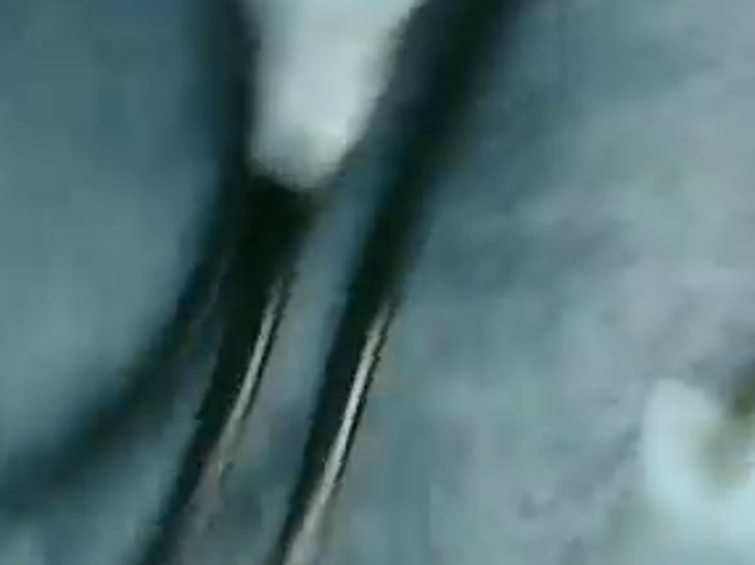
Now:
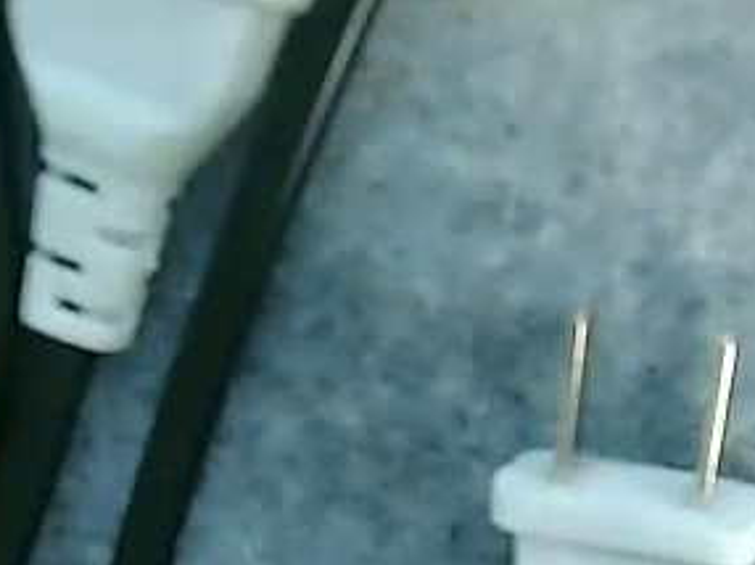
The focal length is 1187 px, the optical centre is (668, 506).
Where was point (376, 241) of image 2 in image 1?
[558, 58]
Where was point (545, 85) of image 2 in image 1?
out of view
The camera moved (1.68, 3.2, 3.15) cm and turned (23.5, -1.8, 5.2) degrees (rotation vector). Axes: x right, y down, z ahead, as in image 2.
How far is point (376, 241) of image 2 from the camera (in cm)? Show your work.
Same point in image 1: (558, 58)
Lens distortion: small
With the camera's turn undone = (558, 58) rotated by (-23.5, 1.8, -5.2) degrees = (585, 574)
Shift in y = 574 - 241 = 333 px
Pixels from centre = 574 - 506 = 68 px
Depth = (focal length × move down - pixels from centre × move ahead) / shift = (1187 × 3.2 - 68 × 3.15) / 333 = (3798.4 - 214.2) / 333 = 3584.2 / 333 = 10.8 cm
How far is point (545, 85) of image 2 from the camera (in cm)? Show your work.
Same point in image 1: out of view, so can't triangulate
Depth ≈ 10.5 cm
